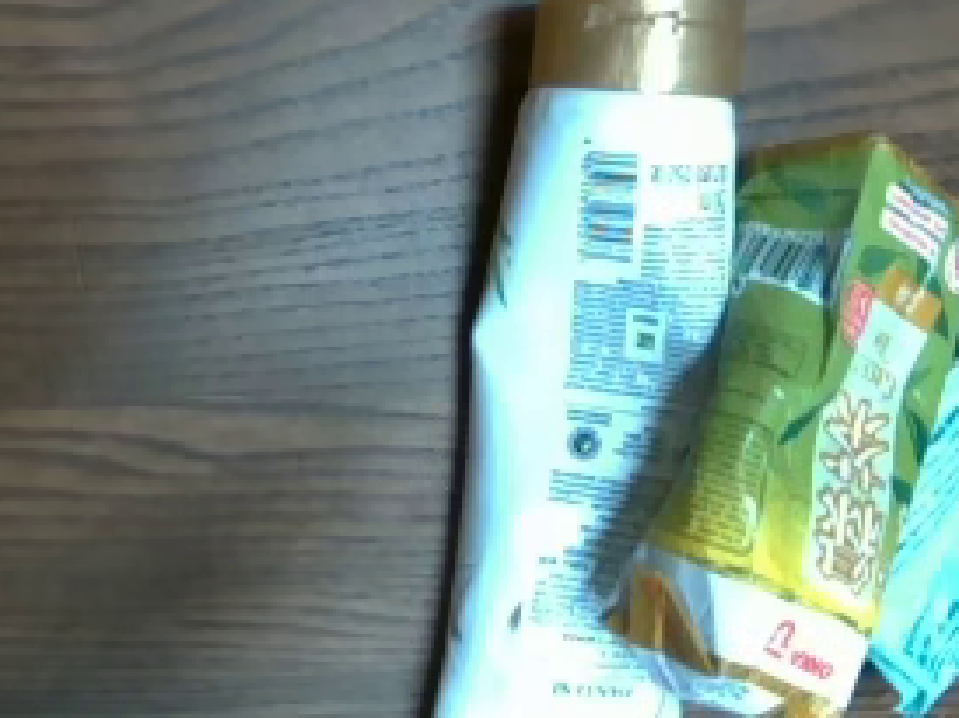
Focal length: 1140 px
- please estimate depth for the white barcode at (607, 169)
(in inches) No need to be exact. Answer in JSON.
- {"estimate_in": 10}
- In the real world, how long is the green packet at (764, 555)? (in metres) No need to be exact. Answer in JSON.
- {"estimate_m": 0.13}
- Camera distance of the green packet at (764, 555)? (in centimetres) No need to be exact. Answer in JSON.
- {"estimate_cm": 24}
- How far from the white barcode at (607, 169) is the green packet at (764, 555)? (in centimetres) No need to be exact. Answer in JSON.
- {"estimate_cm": 9}
